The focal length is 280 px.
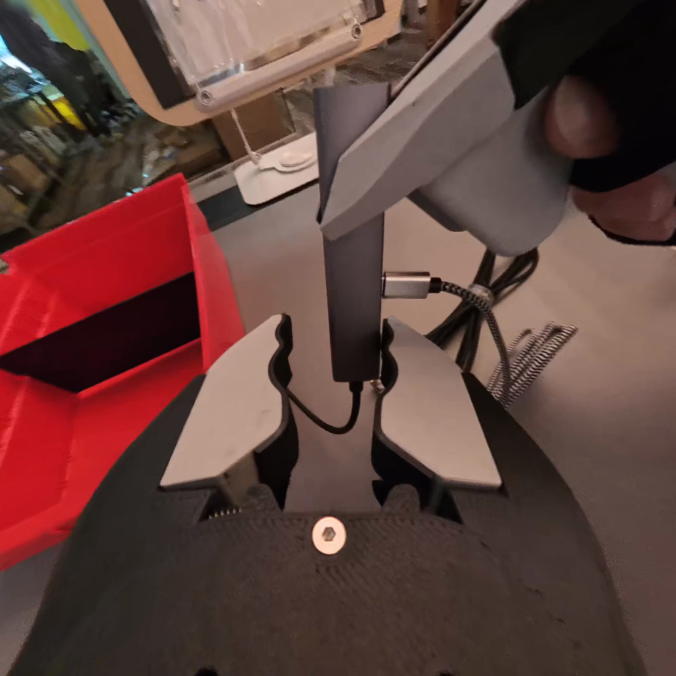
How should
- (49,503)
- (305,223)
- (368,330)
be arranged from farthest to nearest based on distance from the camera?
(305,223) → (49,503) → (368,330)

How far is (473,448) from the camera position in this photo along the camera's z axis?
6.9 cm

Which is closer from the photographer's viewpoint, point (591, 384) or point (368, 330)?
point (368, 330)

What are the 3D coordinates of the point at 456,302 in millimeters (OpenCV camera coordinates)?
(108, -32, 260)

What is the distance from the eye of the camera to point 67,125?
423.0 centimetres

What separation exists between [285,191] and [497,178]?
0.427 meters

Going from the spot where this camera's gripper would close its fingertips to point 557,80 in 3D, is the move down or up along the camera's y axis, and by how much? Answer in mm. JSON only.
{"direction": "up", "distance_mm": 50}

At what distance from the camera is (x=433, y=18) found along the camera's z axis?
2.215m

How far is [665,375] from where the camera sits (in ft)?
0.616

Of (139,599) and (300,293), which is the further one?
(300,293)

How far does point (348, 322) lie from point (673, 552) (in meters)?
0.204

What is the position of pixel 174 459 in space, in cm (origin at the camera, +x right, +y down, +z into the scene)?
(-3.8, 2.9, 6.7)

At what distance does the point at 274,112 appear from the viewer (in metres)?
2.305

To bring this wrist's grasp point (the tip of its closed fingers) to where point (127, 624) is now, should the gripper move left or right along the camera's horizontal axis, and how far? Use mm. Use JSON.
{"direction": "left", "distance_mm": 30}

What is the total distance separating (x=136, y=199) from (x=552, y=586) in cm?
41.4

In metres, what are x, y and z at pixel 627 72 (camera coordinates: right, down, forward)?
(0.060, -0.055, 0.059)

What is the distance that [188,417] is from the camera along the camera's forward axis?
0.252 ft

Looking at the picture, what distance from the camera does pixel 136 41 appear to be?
0.990 feet

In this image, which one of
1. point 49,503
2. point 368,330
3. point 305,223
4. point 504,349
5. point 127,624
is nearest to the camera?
point 127,624

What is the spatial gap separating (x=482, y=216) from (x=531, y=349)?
0.518ft

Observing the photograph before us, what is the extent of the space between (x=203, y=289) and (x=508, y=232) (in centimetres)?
17.5

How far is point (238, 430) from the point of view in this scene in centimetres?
7.3

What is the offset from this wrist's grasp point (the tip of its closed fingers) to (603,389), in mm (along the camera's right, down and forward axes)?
(181, 44, 48)

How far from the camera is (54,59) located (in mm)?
3272

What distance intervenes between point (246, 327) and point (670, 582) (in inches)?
13.24

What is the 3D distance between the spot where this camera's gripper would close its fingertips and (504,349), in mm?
115

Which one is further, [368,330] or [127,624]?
[368,330]
